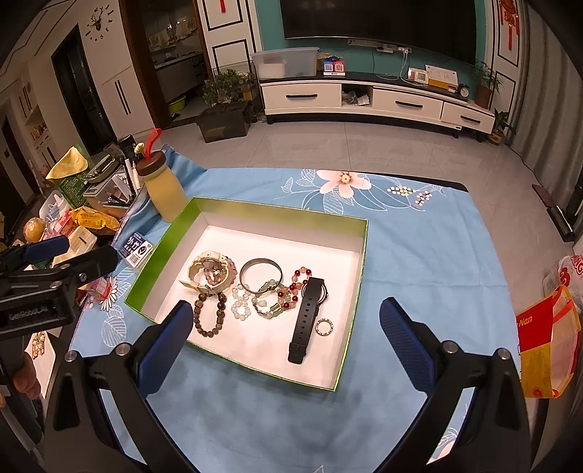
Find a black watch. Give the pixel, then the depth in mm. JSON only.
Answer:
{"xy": [310, 320], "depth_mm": 245}

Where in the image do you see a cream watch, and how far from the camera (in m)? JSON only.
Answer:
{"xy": [208, 271], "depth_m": 0.331}

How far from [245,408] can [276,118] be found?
1.879 m

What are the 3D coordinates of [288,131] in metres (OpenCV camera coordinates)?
(0.002, -0.800, 1.577)

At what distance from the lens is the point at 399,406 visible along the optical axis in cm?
18.3

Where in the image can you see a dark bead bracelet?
(211, 313)

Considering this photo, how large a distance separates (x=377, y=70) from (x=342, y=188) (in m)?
1.745

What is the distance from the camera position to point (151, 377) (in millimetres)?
62

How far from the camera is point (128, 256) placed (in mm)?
335

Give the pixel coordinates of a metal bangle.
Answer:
(261, 273)

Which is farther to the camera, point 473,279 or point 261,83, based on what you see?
point 261,83

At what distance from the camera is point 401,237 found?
0.335 m

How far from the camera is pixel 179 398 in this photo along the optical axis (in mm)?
211

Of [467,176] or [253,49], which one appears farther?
[253,49]

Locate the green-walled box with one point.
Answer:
(359, 255)

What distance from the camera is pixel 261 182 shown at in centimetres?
46.1

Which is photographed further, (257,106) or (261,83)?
(257,106)

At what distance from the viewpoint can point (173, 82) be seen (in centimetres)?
223.3

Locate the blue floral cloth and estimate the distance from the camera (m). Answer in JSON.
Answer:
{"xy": [419, 255], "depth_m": 0.310}

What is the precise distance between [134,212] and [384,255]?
0.459 meters

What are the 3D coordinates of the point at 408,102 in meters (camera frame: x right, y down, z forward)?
(0.914, -1.023, 1.301)

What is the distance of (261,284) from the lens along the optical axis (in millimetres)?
312

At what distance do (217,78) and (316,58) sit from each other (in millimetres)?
828
